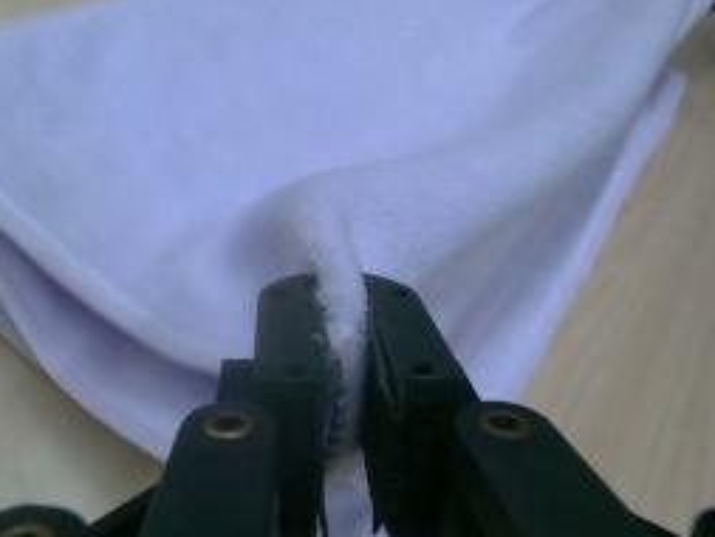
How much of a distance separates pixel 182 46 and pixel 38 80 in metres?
0.059

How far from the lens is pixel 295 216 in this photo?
0.135 m

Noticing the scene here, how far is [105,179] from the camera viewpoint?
18.5 cm

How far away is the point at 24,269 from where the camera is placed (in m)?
0.144

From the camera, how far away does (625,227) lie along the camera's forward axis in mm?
304

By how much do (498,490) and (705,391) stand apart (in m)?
0.220

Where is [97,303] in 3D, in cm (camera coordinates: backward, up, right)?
(-13.1, -0.8, -5.8)

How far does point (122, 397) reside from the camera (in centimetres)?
14.3

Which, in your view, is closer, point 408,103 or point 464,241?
point 464,241

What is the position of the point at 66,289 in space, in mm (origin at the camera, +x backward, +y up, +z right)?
(-149, -5, -75)

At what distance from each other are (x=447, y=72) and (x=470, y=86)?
12mm

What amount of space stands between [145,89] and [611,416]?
19.9 centimetres

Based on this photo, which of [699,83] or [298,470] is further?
[699,83]

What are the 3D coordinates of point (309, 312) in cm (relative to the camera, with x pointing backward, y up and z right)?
(-9.6, -0.7, -0.8)

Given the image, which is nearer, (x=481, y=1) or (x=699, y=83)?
(x=481, y=1)

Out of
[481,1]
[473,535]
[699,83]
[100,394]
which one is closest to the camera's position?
[473,535]

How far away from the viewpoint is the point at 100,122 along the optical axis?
19.5 centimetres

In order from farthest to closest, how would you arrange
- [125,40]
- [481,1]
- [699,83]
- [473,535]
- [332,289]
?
[699,83], [481,1], [125,40], [332,289], [473,535]

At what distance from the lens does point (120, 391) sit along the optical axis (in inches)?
5.69

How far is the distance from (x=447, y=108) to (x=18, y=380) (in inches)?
7.72

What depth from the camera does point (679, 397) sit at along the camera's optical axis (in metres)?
0.240

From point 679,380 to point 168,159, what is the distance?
0.670ft

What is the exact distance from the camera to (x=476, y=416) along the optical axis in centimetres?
7.2
